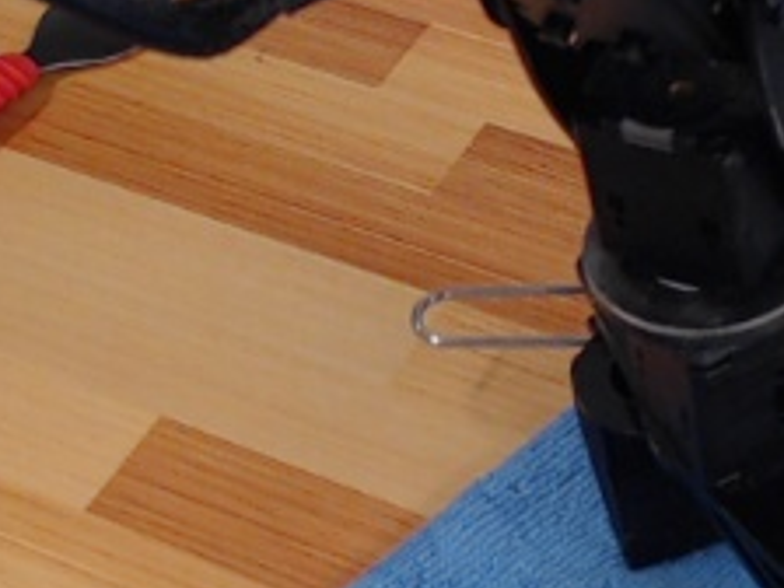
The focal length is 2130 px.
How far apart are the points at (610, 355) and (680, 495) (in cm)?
3.7
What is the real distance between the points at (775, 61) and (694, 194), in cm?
3.3
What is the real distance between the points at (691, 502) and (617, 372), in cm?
3.9
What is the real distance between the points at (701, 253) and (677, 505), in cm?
11.1
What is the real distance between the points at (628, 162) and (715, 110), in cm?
1.7
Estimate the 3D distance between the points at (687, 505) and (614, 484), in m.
0.019
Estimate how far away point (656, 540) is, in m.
0.430
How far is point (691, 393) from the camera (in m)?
0.343
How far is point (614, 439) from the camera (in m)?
0.405
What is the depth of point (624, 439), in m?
0.406
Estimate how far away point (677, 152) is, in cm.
31.0
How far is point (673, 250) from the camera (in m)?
0.327
